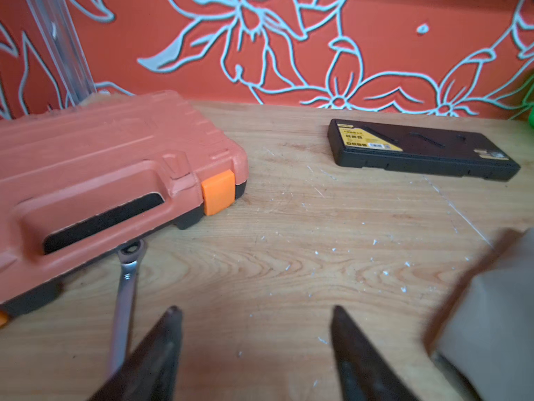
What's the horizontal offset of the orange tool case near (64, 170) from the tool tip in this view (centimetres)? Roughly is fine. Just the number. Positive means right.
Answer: -16
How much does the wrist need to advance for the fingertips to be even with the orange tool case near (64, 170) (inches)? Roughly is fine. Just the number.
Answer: 4
